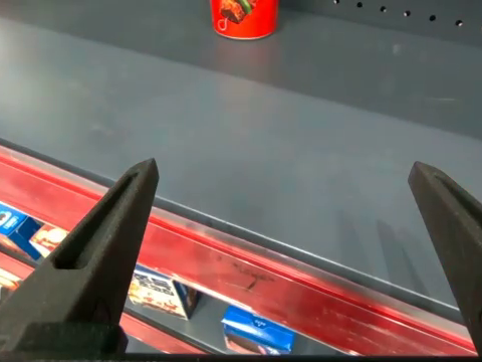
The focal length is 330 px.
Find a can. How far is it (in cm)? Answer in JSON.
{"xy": [245, 18], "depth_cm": 28.9}
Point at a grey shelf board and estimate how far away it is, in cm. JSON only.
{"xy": [285, 122], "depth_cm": 23.6}
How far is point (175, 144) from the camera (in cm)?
22.1
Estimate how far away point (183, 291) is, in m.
0.474
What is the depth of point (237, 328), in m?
0.402
